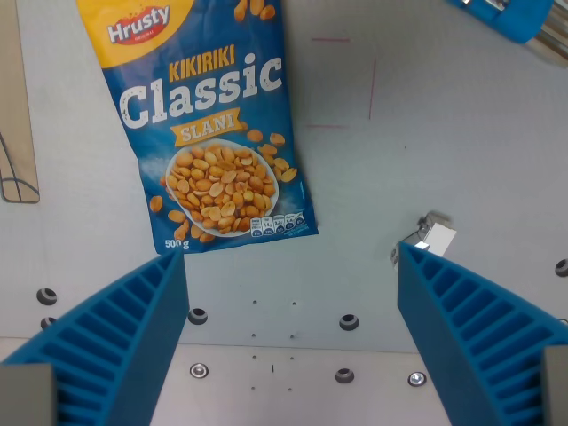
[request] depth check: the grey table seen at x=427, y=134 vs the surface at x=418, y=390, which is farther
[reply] The surface at x=418, y=390.
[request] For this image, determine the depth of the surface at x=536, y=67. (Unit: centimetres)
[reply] Around 41 cm.
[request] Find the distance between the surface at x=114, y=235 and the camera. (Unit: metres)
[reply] Around 0.46 m.
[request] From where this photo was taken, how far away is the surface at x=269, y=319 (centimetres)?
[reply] Around 49 cm.
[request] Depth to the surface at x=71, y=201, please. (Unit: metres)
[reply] Around 0.44 m.
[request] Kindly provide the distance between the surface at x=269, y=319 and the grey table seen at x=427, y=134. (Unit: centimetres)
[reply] Around 21 cm.
